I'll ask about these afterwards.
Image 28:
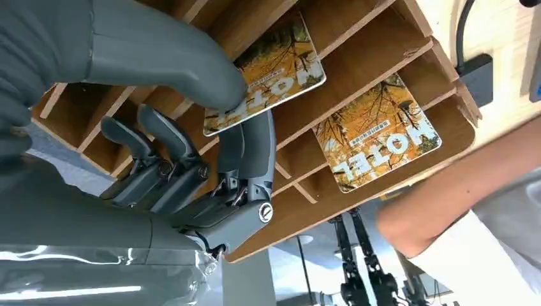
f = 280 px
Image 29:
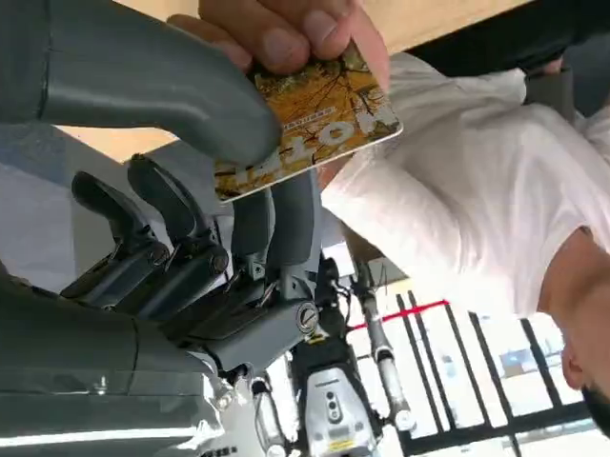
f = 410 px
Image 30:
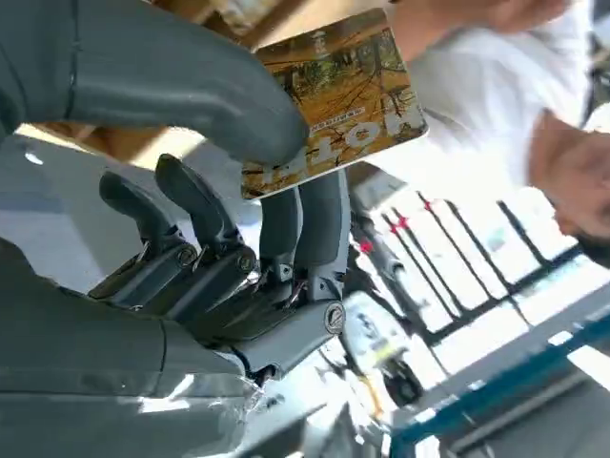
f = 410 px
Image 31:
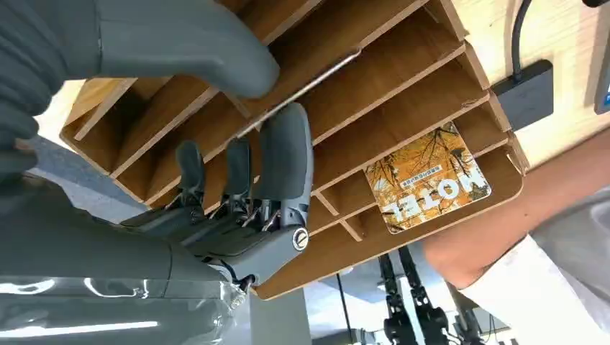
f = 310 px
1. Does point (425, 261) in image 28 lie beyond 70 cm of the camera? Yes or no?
no
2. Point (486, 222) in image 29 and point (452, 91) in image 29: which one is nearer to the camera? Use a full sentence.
Of point (452, 91) in image 29 and point (486, 222) in image 29, the one nearer the lens is point (486, 222) in image 29.
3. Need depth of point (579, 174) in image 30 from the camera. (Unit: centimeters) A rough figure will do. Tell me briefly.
Point (579, 174) in image 30 is at a depth of 63 cm.
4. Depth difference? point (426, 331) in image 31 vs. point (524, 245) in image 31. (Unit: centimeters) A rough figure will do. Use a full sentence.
With point (524, 245) in image 31 set to zero depth, point (426, 331) in image 31 sits at 135 cm.
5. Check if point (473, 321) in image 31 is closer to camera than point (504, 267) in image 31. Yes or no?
no
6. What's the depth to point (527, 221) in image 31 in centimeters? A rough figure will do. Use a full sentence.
The distance between the lens and point (527, 221) in image 31 is 44 cm.
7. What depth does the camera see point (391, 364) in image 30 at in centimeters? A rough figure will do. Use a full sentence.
The distance from the camera to point (391, 364) in image 30 is 185 cm.
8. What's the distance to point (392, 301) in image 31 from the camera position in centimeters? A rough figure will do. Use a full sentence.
The z-distance from the camera to point (392, 301) in image 31 is 203 cm.
